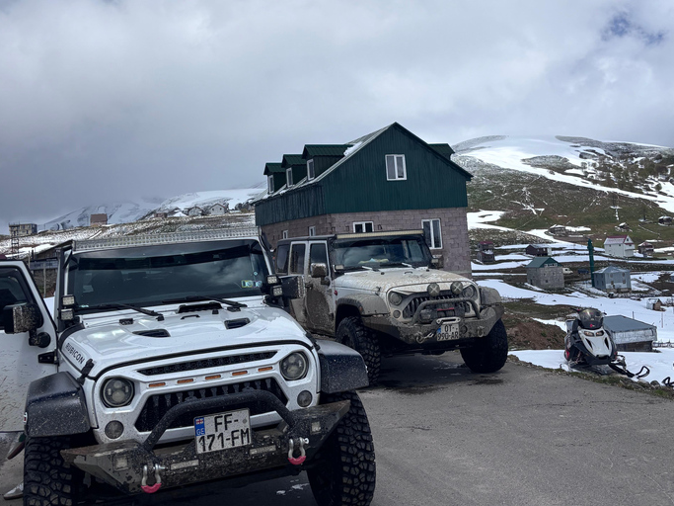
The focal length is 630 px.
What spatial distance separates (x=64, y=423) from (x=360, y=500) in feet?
6.22

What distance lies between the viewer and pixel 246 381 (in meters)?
3.79

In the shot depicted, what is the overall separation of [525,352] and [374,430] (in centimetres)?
608

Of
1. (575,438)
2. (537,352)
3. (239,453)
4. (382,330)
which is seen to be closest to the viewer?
(239,453)

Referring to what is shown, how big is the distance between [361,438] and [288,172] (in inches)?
1325

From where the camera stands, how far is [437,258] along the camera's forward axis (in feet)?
34.1

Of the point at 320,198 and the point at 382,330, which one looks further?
the point at 320,198

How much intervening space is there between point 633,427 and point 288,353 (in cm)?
415

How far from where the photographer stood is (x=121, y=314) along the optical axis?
4844mm

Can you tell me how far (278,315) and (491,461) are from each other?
239 cm

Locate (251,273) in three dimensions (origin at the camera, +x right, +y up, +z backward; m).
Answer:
(-0.73, -0.17, -5.40)

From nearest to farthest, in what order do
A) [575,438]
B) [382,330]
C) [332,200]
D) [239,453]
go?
1. [239,453]
2. [575,438]
3. [382,330]
4. [332,200]

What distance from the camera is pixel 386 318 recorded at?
335 inches

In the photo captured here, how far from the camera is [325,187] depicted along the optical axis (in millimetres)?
32380

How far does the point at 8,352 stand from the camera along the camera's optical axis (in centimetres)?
538

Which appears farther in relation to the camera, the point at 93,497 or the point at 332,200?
the point at 332,200

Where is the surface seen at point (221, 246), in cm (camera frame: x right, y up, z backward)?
(-99, 6, -543)

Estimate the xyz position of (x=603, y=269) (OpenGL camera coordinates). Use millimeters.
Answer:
(27241, -1662, -64622)

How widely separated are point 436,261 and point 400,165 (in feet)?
79.5

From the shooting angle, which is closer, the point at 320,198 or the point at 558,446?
the point at 558,446

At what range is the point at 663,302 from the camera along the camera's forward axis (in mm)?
53992

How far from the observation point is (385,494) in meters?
4.88

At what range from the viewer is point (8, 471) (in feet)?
20.1
